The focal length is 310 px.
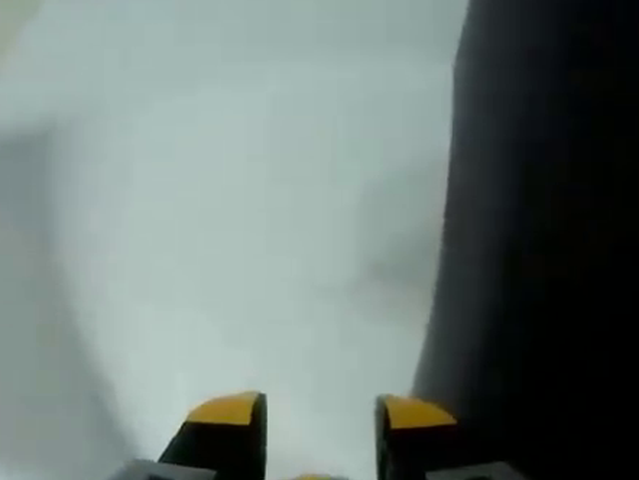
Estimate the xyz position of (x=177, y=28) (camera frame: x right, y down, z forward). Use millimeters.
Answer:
(-251, -385, 407)

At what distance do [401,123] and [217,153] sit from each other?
0.42 meters

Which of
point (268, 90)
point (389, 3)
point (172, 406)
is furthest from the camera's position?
point (172, 406)

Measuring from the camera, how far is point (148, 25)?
0.36 m

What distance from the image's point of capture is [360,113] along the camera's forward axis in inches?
23.05

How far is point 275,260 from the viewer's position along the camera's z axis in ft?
2.35

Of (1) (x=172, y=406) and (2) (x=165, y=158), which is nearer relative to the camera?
(2) (x=165, y=158)

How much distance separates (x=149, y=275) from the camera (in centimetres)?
81.5

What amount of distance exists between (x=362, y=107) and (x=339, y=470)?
1131 millimetres

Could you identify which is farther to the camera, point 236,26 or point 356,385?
point 356,385

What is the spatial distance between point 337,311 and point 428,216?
0.31m

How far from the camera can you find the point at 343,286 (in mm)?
695

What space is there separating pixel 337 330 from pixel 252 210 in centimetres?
35.5

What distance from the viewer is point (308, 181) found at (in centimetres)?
65.3

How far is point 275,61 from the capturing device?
0.58 metres

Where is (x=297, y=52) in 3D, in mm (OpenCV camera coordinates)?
(-46, -395, 556)

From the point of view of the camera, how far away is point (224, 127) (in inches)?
26.09

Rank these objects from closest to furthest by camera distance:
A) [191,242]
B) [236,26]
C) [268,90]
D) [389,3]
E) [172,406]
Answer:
[389,3] < [236,26] < [268,90] < [191,242] < [172,406]

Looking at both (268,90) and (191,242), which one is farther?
(191,242)

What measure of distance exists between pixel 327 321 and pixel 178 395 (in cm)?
66.9

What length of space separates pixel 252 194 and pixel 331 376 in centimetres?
51.8

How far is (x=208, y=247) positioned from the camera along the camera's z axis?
74.4cm

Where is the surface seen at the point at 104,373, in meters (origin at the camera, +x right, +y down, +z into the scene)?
(-0.949, 0.576, 1.007)
